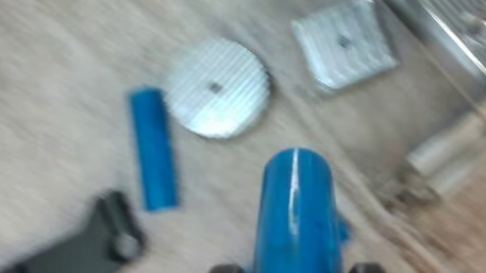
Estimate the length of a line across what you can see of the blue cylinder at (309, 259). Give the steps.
Physical size ≈ 1.5 cm
Endpoints: (254, 259), (340, 259)
Apparent size = 340 − 254 = 86 px
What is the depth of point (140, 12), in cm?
35.4
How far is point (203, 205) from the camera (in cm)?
33.8
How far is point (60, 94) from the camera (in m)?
0.351
